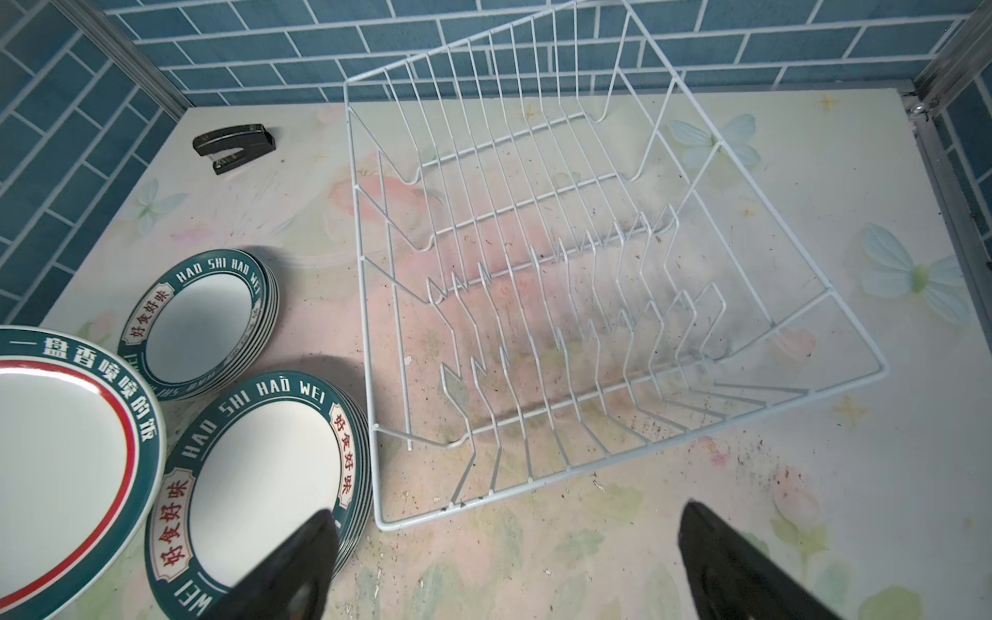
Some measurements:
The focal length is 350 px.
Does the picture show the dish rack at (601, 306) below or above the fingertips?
above
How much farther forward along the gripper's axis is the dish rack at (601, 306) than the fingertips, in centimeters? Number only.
28
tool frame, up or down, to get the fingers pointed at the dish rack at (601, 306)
down
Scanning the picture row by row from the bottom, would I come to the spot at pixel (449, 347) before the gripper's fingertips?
no
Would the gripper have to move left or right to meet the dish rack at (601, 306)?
right
